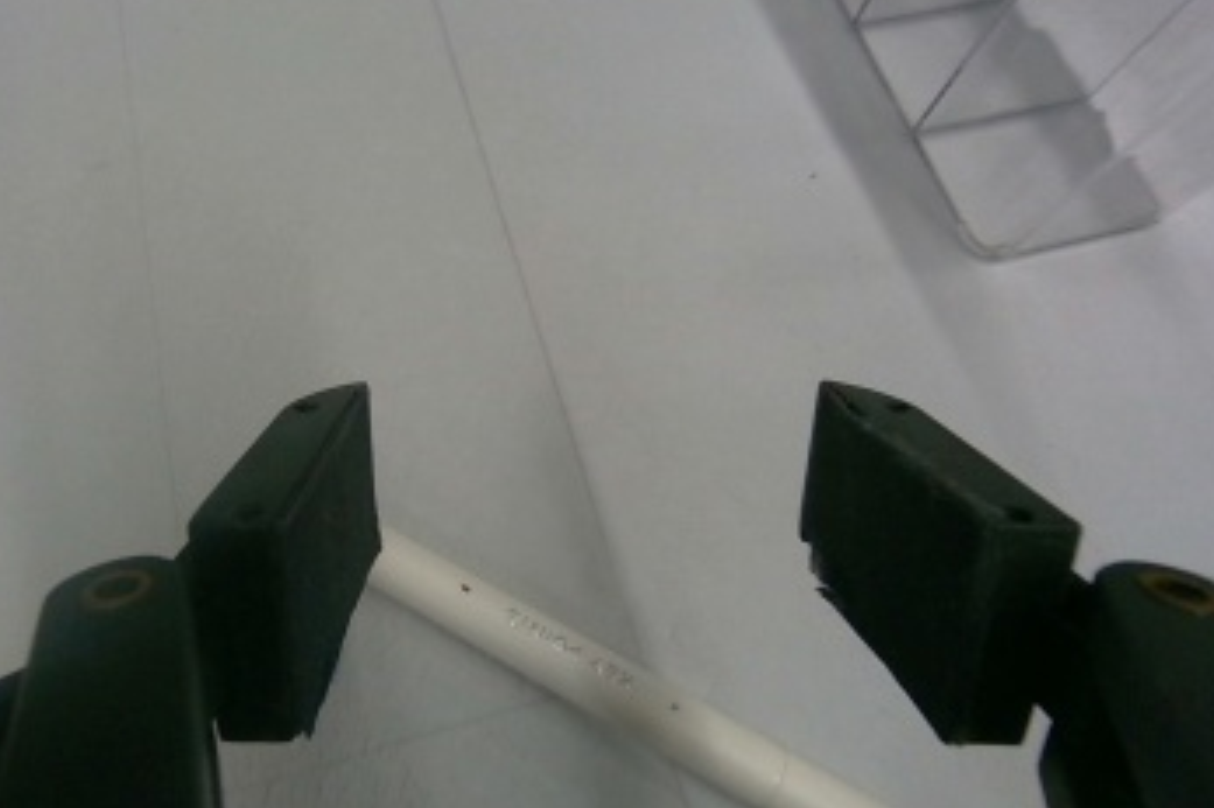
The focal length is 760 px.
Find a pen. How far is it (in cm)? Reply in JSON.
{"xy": [572, 659], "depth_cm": 15.3}
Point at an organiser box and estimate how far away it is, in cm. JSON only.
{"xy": [1044, 117], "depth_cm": 17.0}
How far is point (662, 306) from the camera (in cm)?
19.4
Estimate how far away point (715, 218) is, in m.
0.20
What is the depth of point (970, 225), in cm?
20.1
